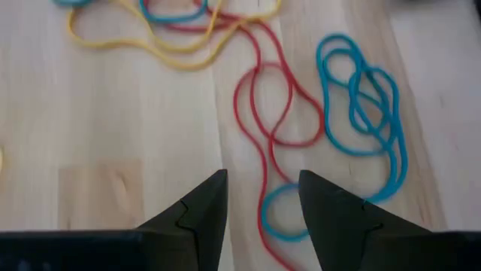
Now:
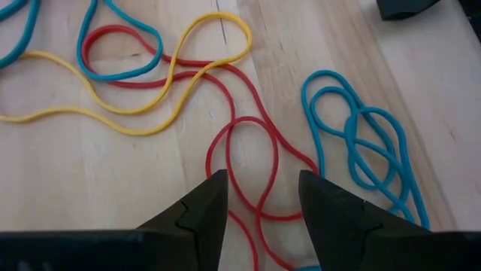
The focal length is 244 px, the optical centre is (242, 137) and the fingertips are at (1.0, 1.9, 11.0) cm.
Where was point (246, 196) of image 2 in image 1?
[263, 123]
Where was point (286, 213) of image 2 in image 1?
[294, 140]
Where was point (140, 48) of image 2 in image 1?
[189, 0]
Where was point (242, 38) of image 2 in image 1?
[272, 0]
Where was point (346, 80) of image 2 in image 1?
[355, 43]
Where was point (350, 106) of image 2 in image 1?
[356, 65]
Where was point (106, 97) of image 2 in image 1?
[160, 35]
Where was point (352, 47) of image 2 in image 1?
[364, 17]
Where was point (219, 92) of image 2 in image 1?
[250, 42]
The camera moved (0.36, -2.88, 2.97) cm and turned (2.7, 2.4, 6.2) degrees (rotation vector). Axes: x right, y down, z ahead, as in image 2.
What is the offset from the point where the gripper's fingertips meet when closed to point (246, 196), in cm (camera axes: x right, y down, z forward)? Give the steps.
Same point in image 1: (263, 123)
Lens distortion: small
Without the rotation = (263, 123) rotated by (-2.7, -2.4, -6.2) degrees = (252, 133)
Parallax in y = 133 - 196 = -63 px
Pixels from centre = 133 - 137 = -4 px
Depth = (focal length × move down - pixels from centre × move ahead) / parallax = (244 × (-2.88) - (-4) × 2.97) / (-63) = (-702.72 - (-11.88)) / (-63) = -690.84 / (-63) = 11.0 cm
Right of the camera = (x - centre x) × depth / focal length = (246 - 242) × 11.0 / 244 = 0.2 cm
Down from the camera = (y - centre y) × depth / focal length = (196 - 137) × 11.0 / 244 = 2.7 cm
Offset = (right, down, depth) - fingertips = (0.2, 2.7, 11.0) - (1.0, 1.9, 11.0) = (-0.8, 0.8, 0.0) cm
Would the fingertips close on that exact spot? yes
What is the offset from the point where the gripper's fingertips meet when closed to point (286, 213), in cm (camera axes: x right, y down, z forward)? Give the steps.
Same point in image 1: (294, 140)
Lens distortion: small
Without the rotation = (294, 140) rotated by (-2.7, -2.4, -6.2) degrees = (284, 146)
Parallax in y = 146 - 213 = -67 px
Pixels from centre = 146 - 137 = 9 px
Depth = (focal length × move down - pixels from centre × move ahead) / parallax = (244 × (-2.88) - 9 × 2.97) / (-67) = (-702.72 - 26.73) / (-67) = -729.45 / (-67) = 10.9 cm
Right of the camera = (x - centre x) × depth / focal length = (286 - 242) × 10.9 / 244 = 2.0 cm
Down from the camera = (y - centre y) × depth / focal length = (213 - 137) × 10.9 / 244 = 3.4 cm
Offset = (right, down, depth) - fingertips = (2.0, 3.4, 10.9) - (1.0, 1.9, 11.0) = (1.0, 1.5, -0.1) cm
Would the fingertips close on that exact spot? maybe
